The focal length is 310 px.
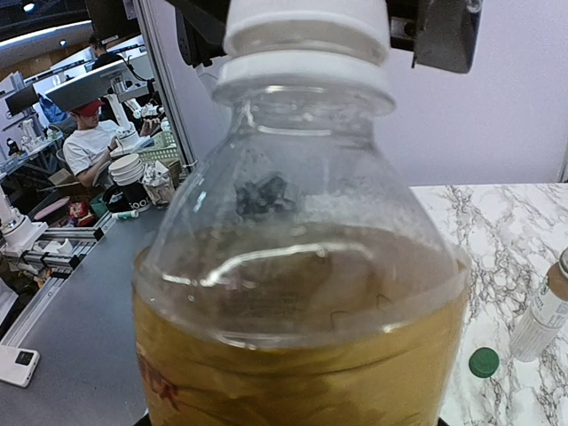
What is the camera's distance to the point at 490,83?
1.688 feet

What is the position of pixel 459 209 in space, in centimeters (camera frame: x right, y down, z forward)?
(37.4, -0.3, 55.0)

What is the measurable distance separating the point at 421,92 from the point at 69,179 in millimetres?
2895

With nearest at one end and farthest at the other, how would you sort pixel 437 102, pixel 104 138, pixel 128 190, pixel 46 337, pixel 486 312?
pixel 486 312 < pixel 46 337 < pixel 437 102 < pixel 128 190 < pixel 104 138

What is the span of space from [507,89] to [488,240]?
350mm

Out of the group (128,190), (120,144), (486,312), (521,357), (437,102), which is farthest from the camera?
(120,144)

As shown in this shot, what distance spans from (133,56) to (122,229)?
0.500m

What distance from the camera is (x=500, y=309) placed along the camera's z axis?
344 millimetres

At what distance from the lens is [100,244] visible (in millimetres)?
684

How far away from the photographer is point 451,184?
66.6 cm

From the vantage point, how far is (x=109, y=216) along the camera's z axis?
781mm

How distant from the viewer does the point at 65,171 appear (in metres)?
2.589

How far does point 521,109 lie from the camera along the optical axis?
1.708ft

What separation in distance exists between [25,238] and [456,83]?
120.6 centimetres

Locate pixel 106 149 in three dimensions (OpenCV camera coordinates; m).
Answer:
(-1.026, -0.367, 1.628)

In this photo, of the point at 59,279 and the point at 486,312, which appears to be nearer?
the point at 486,312

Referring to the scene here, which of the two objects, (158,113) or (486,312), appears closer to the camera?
(486,312)

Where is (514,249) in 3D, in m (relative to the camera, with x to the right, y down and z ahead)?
(0.420, 0.069, 0.424)

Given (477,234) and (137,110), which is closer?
(477,234)

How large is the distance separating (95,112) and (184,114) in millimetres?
1356

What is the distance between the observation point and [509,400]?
0.780ft

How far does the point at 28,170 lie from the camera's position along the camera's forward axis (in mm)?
2502

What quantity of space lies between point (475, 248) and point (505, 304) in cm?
13.1
